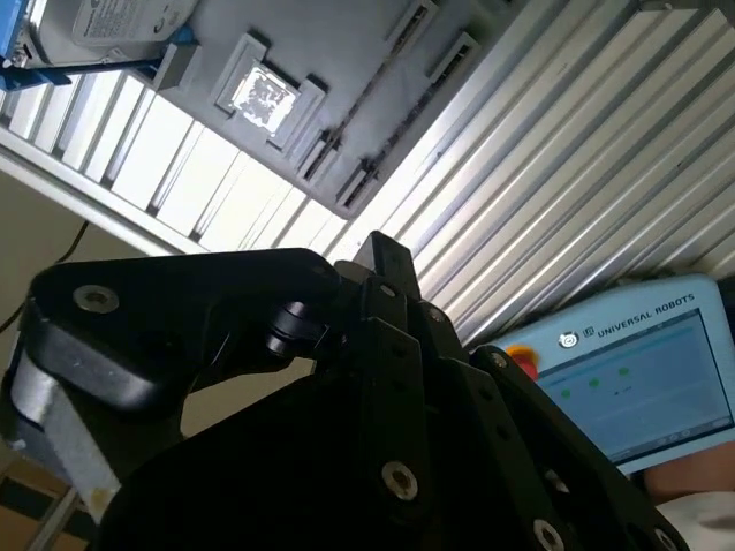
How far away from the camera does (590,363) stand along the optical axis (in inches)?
16.27

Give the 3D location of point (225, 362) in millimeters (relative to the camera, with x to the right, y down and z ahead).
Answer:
(-30, 19, 97)

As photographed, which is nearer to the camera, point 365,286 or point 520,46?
point 365,286

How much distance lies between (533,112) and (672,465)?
532 mm

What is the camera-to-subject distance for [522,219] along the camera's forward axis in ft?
1.236

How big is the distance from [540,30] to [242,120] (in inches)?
8.55

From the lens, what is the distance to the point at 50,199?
0.380m

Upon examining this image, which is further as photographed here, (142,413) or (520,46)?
(520,46)

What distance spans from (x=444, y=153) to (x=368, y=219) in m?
0.080

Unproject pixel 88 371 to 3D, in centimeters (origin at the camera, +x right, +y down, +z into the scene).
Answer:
(-4.1, 1.4, 6.6)

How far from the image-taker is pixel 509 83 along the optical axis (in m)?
0.326

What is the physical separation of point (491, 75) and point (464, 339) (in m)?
0.233

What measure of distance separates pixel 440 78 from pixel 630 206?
0.194 meters

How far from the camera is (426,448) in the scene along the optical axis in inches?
2.79

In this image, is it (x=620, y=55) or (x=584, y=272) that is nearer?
(x=620, y=55)

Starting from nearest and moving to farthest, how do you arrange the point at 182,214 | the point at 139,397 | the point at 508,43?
the point at 139,397, the point at 508,43, the point at 182,214

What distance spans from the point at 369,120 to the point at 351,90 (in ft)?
0.078

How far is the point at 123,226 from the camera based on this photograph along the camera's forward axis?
381mm

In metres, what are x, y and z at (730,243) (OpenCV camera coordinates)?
(0.310, -0.027, 0.385)

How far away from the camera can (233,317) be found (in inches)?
3.68

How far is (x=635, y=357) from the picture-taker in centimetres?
40.8

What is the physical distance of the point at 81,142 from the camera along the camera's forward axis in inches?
13.73

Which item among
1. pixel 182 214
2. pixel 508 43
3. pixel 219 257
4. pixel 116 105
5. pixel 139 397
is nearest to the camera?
pixel 139 397
